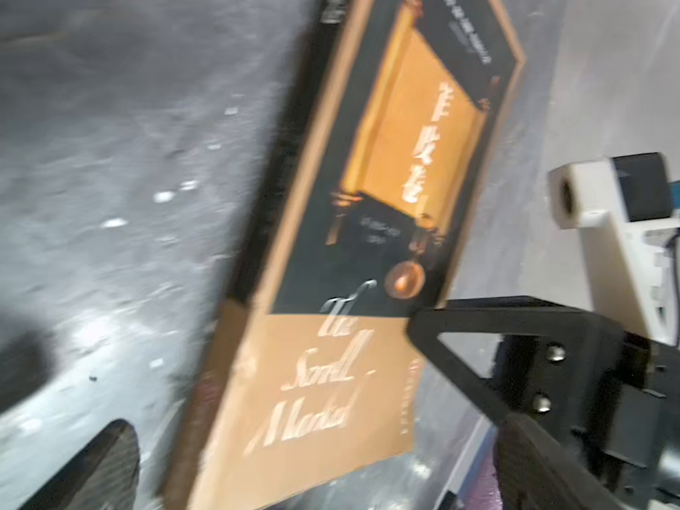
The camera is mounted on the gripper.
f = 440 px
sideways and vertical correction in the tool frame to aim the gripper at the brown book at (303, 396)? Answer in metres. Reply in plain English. The gripper should go 0.004 m left and 0.040 m down.
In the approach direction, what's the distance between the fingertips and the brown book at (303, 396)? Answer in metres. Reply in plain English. Approximately 0.048 m.
